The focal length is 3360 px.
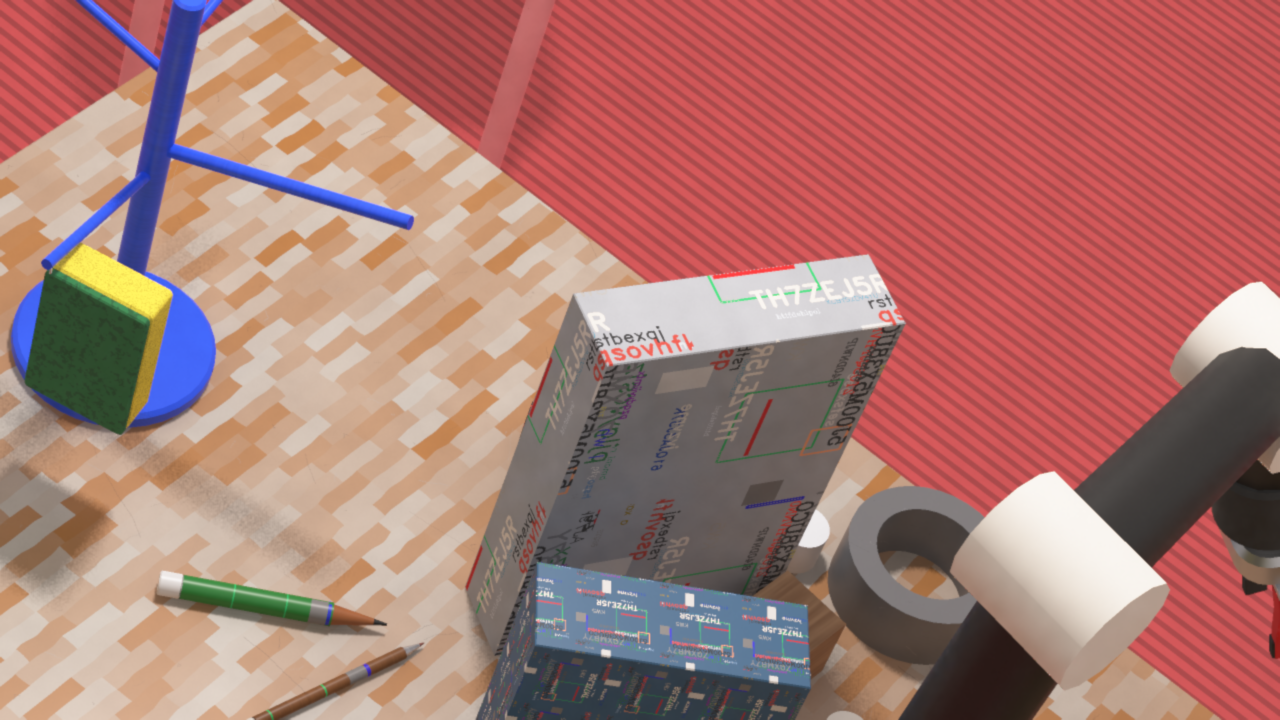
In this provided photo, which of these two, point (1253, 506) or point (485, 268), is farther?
point (485, 268)

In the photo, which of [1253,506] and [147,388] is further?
[147,388]

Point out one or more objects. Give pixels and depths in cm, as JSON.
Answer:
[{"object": "sponge", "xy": [97, 337], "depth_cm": 205.7}, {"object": "box", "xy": [687, 430], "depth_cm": 205.3}]

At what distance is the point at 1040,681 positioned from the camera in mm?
1681

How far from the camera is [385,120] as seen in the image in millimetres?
2471

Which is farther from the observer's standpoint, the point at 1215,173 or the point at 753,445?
the point at 1215,173

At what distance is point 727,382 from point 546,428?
4.62 inches

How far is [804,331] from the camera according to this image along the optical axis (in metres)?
2.02

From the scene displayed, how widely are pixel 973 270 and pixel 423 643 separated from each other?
64.87 inches

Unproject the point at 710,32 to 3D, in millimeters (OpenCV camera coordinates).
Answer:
(81, -375, 3850)

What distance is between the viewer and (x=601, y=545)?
2.12 meters

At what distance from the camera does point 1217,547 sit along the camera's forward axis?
3534 mm

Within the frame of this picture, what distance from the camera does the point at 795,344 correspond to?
202.2cm

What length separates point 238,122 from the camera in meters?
2.43

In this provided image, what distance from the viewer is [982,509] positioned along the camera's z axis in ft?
11.43

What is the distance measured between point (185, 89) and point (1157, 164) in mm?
2032

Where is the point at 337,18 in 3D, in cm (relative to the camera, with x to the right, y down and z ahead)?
(-33.4, -37.7, 370.6)

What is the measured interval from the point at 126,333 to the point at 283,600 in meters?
0.22
